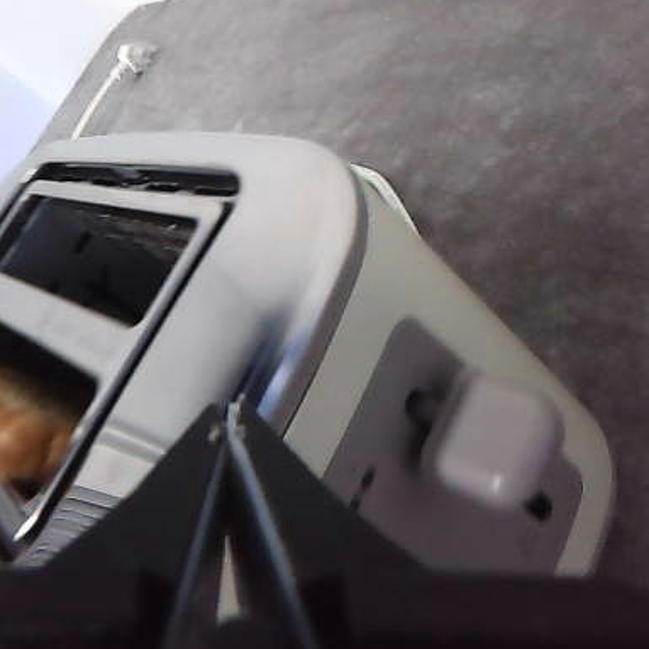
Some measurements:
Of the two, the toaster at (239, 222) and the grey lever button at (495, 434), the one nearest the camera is the grey lever button.
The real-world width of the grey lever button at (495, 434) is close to 0.03 m.
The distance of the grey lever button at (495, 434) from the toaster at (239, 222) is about 0.08 m.
